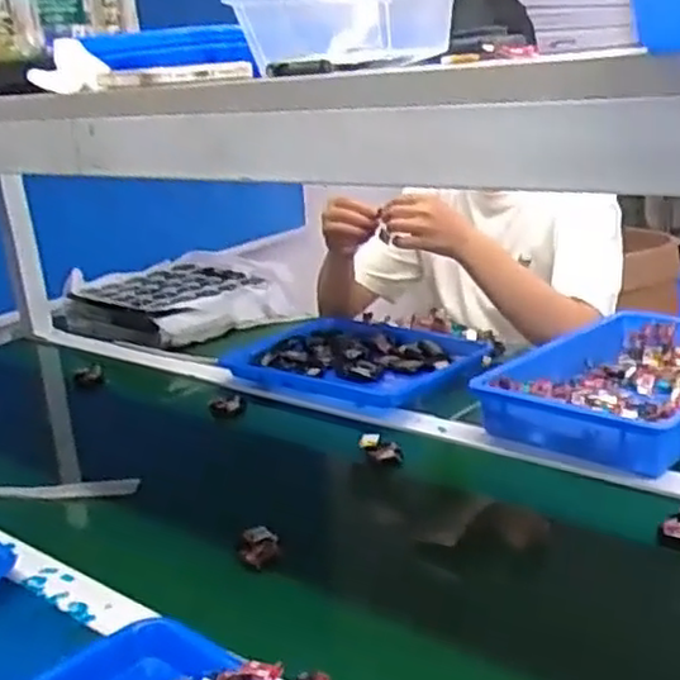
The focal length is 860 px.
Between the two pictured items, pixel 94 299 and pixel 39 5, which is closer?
pixel 39 5

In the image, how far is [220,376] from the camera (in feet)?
3.898

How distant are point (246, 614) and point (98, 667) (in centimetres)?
17.0

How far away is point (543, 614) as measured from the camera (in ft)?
4.073

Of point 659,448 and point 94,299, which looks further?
point 94,299

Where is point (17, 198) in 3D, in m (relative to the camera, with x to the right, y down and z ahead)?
(-0.512, -0.226, 1.417)

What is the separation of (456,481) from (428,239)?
1.213 ft

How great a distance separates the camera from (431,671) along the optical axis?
68.1 centimetres

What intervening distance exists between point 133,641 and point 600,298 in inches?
32.26

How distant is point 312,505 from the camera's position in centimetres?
118.6

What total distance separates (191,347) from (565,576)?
2.169ft

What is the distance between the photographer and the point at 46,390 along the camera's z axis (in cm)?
154.4

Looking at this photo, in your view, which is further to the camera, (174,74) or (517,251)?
(517,251)

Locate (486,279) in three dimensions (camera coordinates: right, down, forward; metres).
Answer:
(0.188, -0.077, 1.091)

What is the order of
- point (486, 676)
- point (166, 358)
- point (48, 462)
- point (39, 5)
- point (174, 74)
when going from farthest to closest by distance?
1. point (48, 462)
2. point (166, 358)
3. point (39, 5)
4. point (486, 676)
5. point (174, 74)

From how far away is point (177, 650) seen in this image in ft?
2.125

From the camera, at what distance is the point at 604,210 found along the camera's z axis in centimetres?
119.8

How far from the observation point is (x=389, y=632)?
68.5 centimetres

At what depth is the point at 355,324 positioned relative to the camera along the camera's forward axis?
1276 millimetres

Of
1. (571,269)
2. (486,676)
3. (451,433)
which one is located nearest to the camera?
(486,676)

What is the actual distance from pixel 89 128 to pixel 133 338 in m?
0.823

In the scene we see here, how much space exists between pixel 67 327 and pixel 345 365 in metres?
0.569

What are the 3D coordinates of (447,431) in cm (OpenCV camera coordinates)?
(12.4, 10.4, 98.3)
